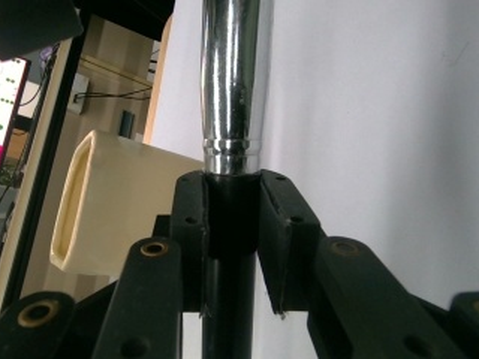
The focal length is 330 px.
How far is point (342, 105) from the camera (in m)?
0.177
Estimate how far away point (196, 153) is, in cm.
31.3
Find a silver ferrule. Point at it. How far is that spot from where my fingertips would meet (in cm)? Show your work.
Where the fingertips would meet: at (225, 200), depth ≈ 11.4 cm
Silver ferrule: at (238, 18), depth ≈ 8.5 cm
Ahead = object depth - fingertip depth = 8.5 - 11.4 = -2.9 cm
Right of the fingertips ≈ 0.1 cm
Down from the fingertips ≈ -5.0 cm
Straight-line distance = sqrt(ahead^2 + right^2 + down^2) = sqrt((-2.9)^2 + 0.1^2 + (-5.0)^2) = 5.8 cm
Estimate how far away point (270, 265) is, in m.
0.084
